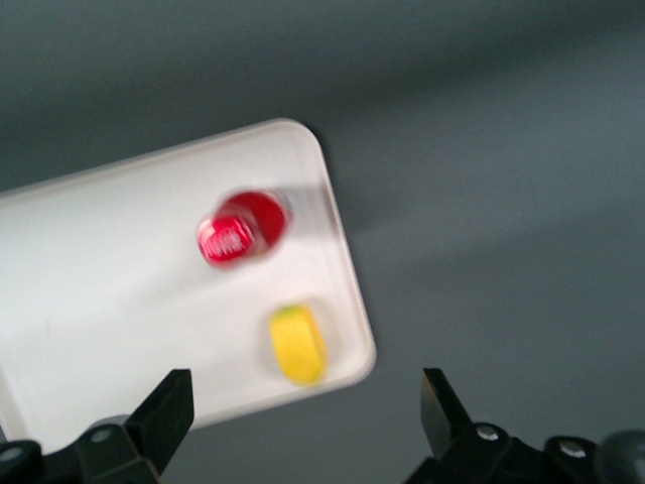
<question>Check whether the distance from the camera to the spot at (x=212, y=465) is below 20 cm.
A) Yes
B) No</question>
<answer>B</answer>
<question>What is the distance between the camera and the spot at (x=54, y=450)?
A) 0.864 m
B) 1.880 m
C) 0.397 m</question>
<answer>C</answer>
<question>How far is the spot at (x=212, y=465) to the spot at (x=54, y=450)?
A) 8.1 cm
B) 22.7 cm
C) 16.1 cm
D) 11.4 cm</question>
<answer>C</answer>
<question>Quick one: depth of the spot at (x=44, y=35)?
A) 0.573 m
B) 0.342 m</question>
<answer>B</answer>
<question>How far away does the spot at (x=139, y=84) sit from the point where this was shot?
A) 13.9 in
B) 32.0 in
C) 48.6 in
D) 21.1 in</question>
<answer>A</answer>
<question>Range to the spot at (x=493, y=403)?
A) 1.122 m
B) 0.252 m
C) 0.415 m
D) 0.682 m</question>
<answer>C</answer>
